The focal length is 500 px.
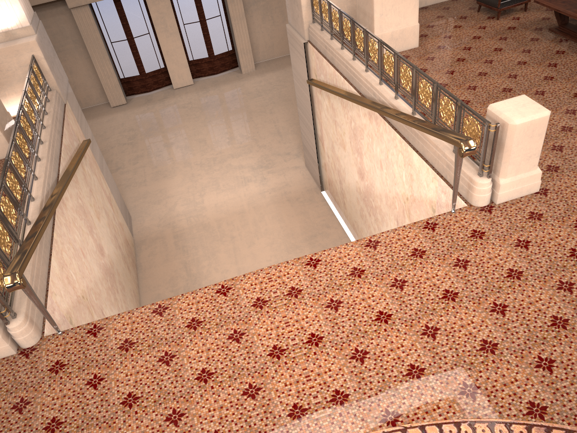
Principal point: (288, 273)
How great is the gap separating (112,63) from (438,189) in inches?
481

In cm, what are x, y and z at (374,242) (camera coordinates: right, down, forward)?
(78, -28, 449)

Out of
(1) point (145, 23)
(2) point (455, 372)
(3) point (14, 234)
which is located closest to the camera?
(2) point (455, 372)

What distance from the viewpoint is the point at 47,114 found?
272 inches

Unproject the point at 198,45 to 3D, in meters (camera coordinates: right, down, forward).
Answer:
(-2.63, -6.65, 14.52)

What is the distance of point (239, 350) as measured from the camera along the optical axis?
3.84 metres

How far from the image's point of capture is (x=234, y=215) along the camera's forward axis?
33.0 feet

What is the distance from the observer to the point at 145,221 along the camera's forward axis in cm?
1034

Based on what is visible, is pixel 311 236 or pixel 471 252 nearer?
pixel 471 252

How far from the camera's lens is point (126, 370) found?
386 centimetres

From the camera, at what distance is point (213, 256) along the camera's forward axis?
9241mm

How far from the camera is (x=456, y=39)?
736 cm

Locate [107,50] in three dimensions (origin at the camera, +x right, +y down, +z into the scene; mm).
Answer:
(-5064, -6251, 13920)

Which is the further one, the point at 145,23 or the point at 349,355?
the point at 145,23

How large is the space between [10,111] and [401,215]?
608cm

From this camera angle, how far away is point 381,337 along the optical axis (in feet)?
12.3

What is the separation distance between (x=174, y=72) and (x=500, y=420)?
1405 cm

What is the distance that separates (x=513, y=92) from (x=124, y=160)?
364 inches

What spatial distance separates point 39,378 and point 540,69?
6.66 metres

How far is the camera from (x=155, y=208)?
10.6m

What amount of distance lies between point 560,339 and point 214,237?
23.2ft

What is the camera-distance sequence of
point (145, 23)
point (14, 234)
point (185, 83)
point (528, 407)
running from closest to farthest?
point (528, 407), point (14, 234), point (145, 23), point (185, 83)
